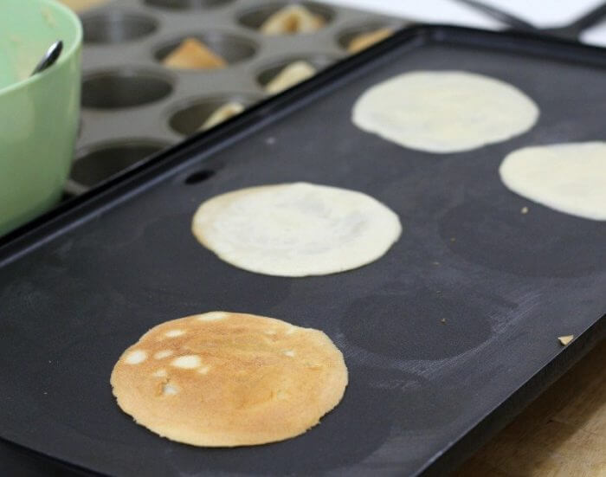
The small batter round located at 296,229: how long? Tell me briefly.
Approximately 4.1 inches.
Estimate the actual length of the cooked golden pancake. Tell me briefly.
Best guess, 4.0 inches.
Which has the larger depth value, the small batter round located at 296,229 or the cooked golden pancake? Tell me briefly.
The small batter round is deeper.
